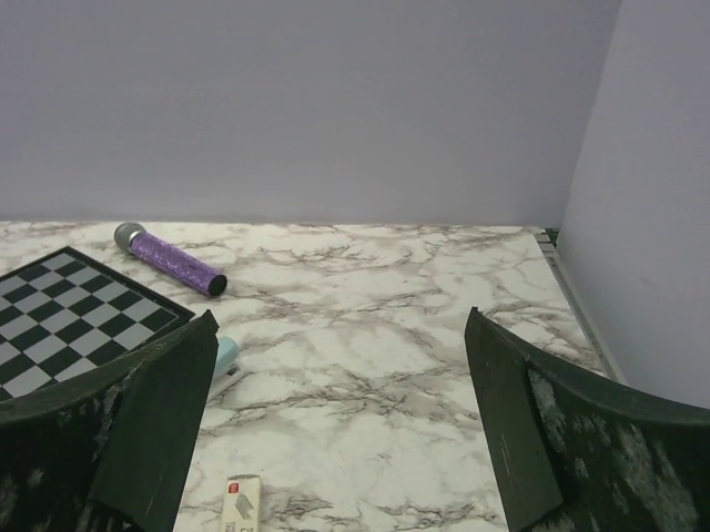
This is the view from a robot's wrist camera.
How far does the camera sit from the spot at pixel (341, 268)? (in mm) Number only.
674
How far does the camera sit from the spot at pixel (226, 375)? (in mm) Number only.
505
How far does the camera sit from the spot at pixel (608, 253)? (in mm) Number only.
607
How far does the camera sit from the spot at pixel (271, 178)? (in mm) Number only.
753
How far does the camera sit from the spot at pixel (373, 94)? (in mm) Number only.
662
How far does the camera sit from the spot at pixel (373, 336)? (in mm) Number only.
553
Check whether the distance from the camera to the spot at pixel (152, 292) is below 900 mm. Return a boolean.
True
